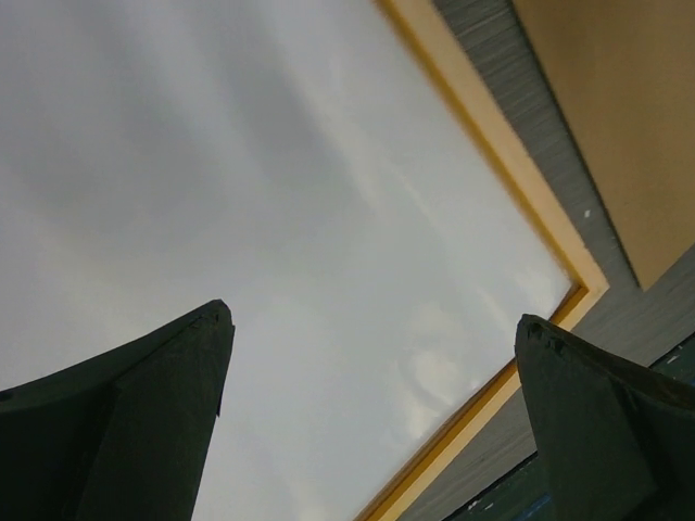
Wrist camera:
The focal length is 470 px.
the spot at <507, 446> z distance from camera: 37.0cm
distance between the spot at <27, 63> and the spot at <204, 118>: 6.2cm
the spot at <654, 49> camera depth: 27.2cm
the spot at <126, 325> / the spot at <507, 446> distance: 29.9cm
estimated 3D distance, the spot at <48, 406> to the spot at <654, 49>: 34.3cm
